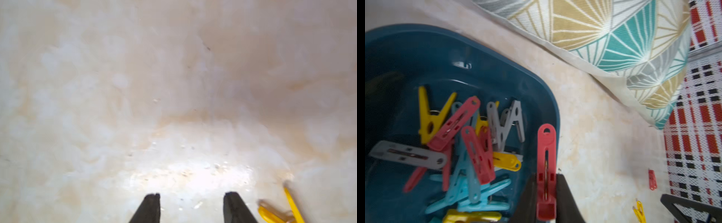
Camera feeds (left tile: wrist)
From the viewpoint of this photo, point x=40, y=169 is 8.6 inches away.
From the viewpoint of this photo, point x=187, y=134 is 6.9 inches away.
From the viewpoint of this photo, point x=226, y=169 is 6.8 inches away.
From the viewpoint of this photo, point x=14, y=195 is 9.2 inches away.
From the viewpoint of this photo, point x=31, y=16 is 7.7 inches away.
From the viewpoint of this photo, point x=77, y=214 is 8.5 inches away.
